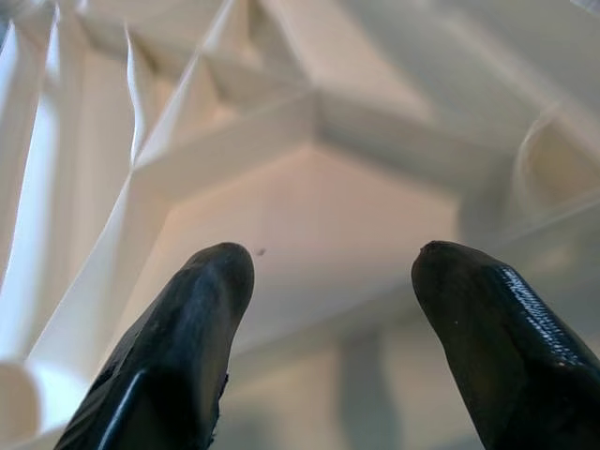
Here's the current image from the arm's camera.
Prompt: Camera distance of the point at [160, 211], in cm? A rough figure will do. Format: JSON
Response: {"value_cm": 18}

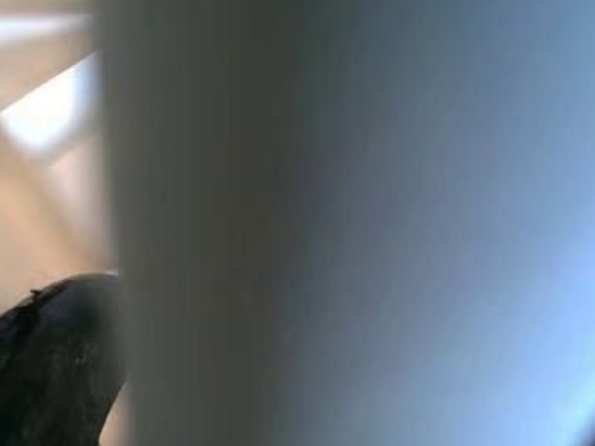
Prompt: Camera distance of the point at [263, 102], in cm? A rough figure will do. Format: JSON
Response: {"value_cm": 6}

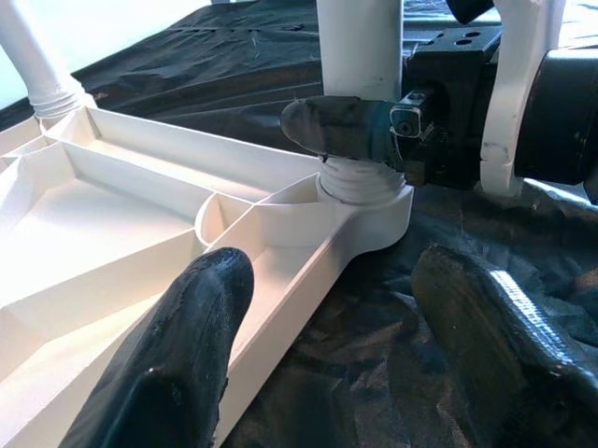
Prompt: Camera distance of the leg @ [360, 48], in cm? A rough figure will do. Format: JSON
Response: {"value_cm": 16}

